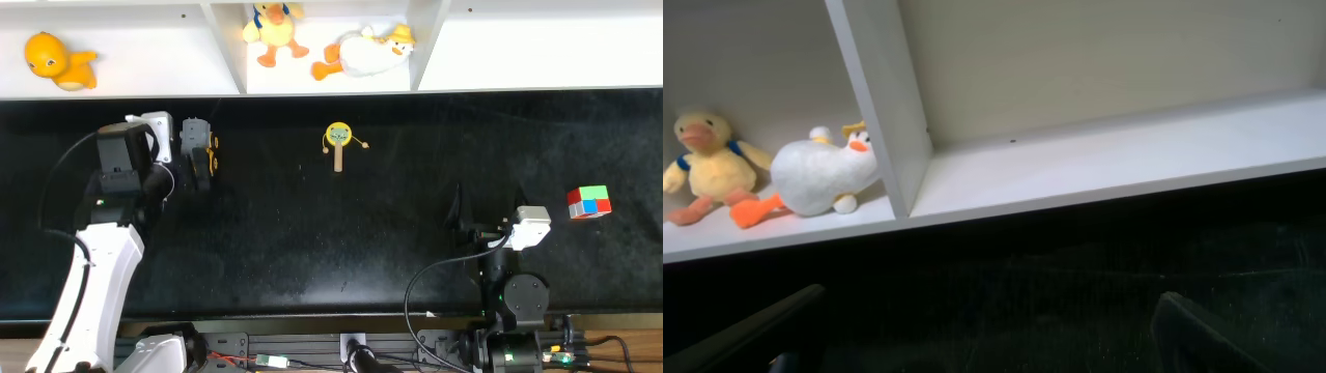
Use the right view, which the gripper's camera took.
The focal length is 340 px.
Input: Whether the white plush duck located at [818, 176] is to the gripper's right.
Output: no
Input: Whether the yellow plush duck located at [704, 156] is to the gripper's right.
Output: no
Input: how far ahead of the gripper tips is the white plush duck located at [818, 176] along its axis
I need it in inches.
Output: It's 8.5 inches.
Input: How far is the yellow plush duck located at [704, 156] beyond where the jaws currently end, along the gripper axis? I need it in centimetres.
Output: 28.3 centimetres along the approach axis.
